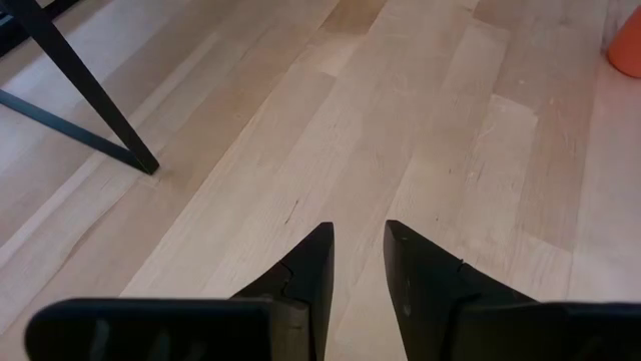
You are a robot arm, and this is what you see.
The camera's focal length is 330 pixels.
<question>how far away is the surface at x=515, y=38 from the camera in this shot</question>
<answer>Somewhere near 36.5 cm.</answer>
<question>How far apart are the surface at x=478, y=186 and the surface at x=186, y=87 in real space, point to point?</question>
<answer>About 27.7 cm, straight-line.</answer>
<question>Tell me the distance from the viewpoint to the surface at x=513, y=212.</question>
<answer>The surface at x=513, y=212 sits about 26.6 cm away.</answer>
